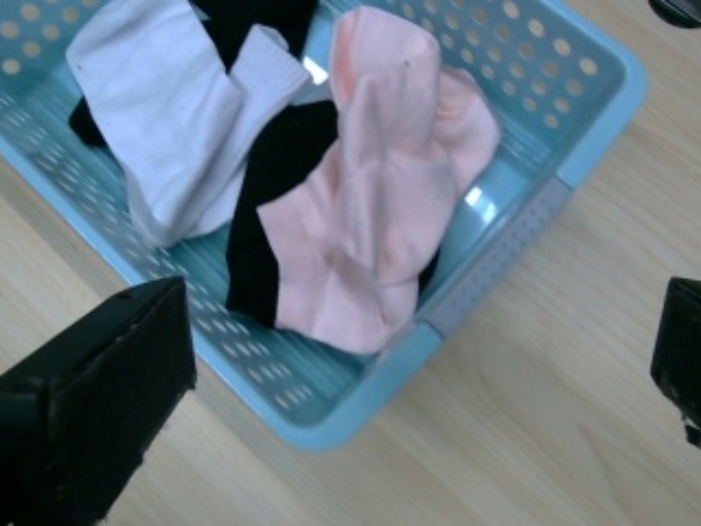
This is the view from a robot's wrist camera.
Comparing the pink sock at column 377, row 187 with the white sock at column 174, row 121, the object at greater depth is the white sock.
Given pixel column 393, row 334 and pixel column 178, row 79, the farther one from the lens is pixel column 178, row 79.
From the lens, the black sock at column 270, row 193 is about 24.4 centimetres away.
From the white sock at column 174, row 121 to the pink sock at column 377, row 187 it is 11.9 centimetres.
